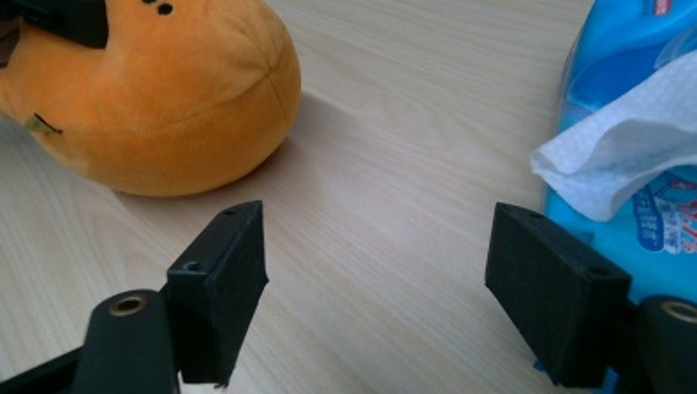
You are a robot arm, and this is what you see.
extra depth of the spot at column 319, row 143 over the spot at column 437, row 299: 7.3cm
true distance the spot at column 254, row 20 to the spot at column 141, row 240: 13.0cm
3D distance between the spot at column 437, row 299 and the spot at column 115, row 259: 16.6cm
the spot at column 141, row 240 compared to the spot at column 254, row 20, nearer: The spot at column 254, row 20
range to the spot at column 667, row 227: 11.3cm
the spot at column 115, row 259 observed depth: 19.9cm
